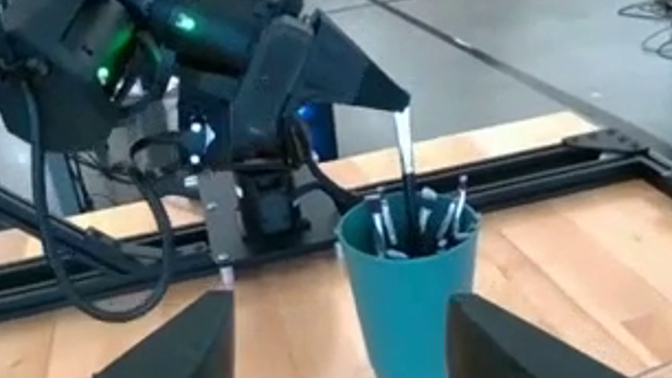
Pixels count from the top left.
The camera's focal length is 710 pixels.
Input: is the teal cup @ column 407, row 295 further away than 0.7 metres from cam
A) Yes
B) No
Output: B
Input: Please tell me the depth of pixel column 438, row 45 as seen from the camera.
A) 4.12 metres
B) 2.70 metres
C) 6.27 metres
Output: A
Input: How far from the camera would you say pixel column 58, row 317 is?
A) 0.31 metres
B) 1.22 metres
C) 0.61 metres
D) 2.42 metres
Output: C
Input: Which of pixel column 275, row 313 and pixel column 431, row 176 is at the greater distance from the camera?
A) pixel column 275, row 313
B) pixel column 431, row 176
Output: B
Input: Less than 1 metre between the lens and pixel column 605, row 113?
A) Yes
B) No
Output: B
